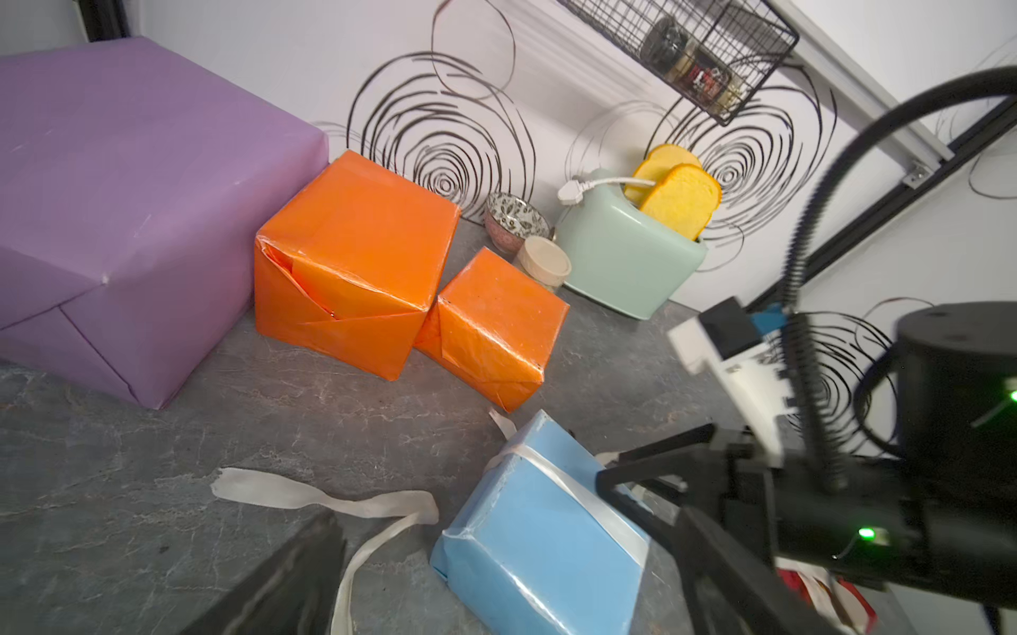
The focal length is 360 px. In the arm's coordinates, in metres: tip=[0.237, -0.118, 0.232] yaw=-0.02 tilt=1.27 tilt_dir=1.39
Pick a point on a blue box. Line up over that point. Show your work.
Blue box: at (527, 559)
Spot straight below the gripper: (348, 619)
Offset right in the picture: about 0.095 m
Offset up in the picture: about 0.028 m
Picture right, in the arm's axes = (cos(yaw), sin(yaw)) = (cos(-0.02), sin(-0.02)) = (1.000, -0.020)
Picture up, in the arm's axes = (-sin(yaw), cos(yaw)) = (0.020, 1.000)
Move = offset right * picture right + offset up * picture up = 0.095 * (1.000, -0.020) + 0.028 * (0.020, 1.000) = (0.096, 0.026) m
Goal = tip + move = (0.237, -0.118) + (0.096, 0.026) = (0.333, -0.092) m
Distance to move = sqrt(0.096^2 + 0.026^2) = 0.099 m
Lined up before moving (within 0.02 m)? 0.099 >= 0.02, so no
